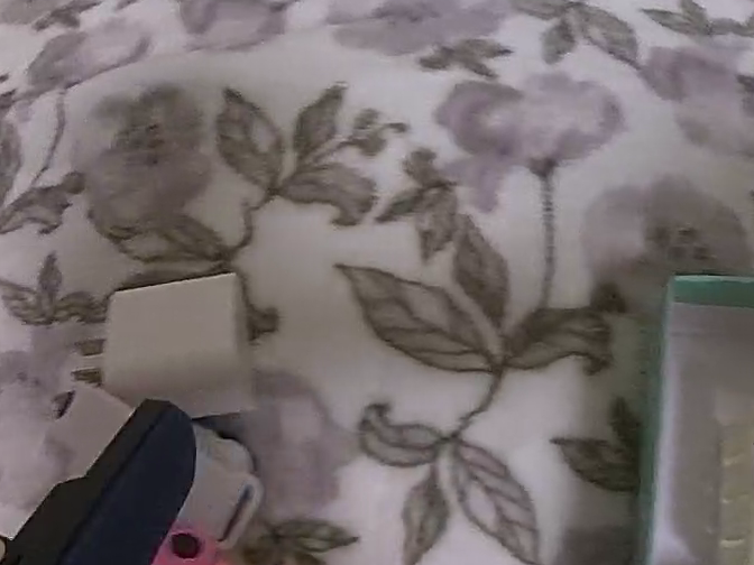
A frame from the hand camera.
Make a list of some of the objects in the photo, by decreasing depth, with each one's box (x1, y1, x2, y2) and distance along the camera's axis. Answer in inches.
1. white plastic object: [101, 274, 251, 418], 7.2 in
2. white plastic object: [55, 383, 263, 547], 6.6 in

